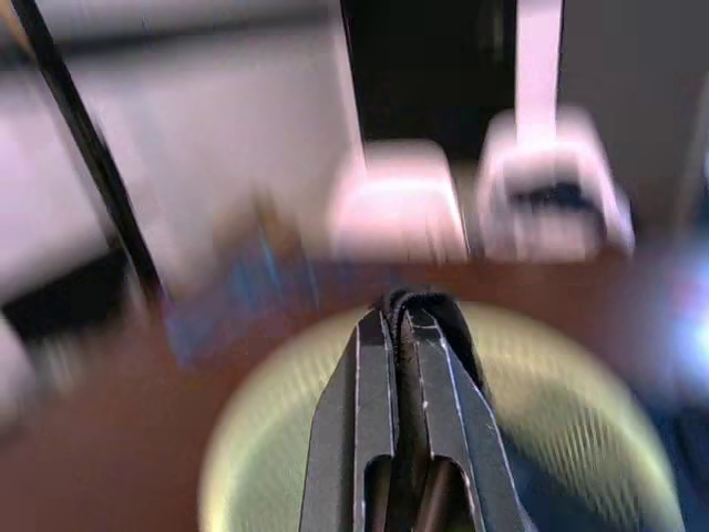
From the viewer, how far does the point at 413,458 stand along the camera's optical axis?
7.2 centimetres

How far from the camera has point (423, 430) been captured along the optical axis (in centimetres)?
7.1

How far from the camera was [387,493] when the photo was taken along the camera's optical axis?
7.0 cm

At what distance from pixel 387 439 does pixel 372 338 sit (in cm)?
2.3

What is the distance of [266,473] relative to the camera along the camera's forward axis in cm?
38.2

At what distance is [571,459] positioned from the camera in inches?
12.49

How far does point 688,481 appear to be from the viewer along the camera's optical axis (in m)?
0.32

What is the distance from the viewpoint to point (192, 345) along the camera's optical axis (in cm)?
72.7

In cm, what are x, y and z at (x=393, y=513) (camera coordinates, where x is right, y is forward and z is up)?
(0.6, 7.1, -3.9)

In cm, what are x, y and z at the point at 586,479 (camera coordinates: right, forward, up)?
(15.4, 30.2, -14.3)

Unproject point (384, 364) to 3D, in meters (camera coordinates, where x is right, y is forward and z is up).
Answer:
(0.005, 0.082, -0.018)

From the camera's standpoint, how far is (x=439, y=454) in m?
0.07

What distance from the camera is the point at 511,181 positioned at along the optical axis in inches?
42.14

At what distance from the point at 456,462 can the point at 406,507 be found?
13mm
